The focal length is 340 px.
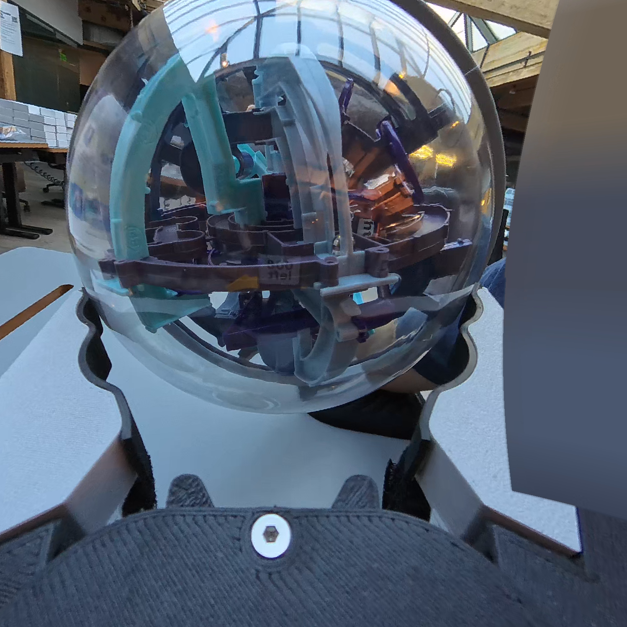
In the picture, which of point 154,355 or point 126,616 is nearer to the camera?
point 126,616

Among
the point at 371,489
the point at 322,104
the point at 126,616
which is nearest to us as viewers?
the point at 126,616

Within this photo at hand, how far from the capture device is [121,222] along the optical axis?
89 millimetres

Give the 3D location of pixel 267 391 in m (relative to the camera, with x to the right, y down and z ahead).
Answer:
(-0.016, 0.025, 0.111)

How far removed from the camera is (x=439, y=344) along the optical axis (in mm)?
368

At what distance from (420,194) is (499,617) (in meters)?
0.089

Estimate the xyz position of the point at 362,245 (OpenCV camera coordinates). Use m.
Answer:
(0.014, -0.019, 0.096)

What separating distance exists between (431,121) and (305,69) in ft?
0.125

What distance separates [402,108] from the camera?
0.307ft

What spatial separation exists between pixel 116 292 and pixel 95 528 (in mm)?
59

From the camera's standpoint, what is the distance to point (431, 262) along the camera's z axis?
4.07 inches

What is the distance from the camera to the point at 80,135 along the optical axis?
89 mm

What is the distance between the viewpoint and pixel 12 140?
6.668 feet

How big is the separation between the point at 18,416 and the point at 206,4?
11.2cm

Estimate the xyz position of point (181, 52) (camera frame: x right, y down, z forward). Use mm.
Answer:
(-35, -68, 83)

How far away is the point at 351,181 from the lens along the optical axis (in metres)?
0.092

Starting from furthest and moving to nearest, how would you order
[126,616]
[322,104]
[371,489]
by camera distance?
[322,104]
[371,489]
[126,616]

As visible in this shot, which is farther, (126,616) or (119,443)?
(119,443)

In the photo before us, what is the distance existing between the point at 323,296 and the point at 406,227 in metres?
0.032

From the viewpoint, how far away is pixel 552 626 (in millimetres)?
49

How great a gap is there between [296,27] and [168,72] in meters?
0.035

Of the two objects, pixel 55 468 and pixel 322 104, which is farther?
pixel 322 104

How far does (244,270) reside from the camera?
0.089 m
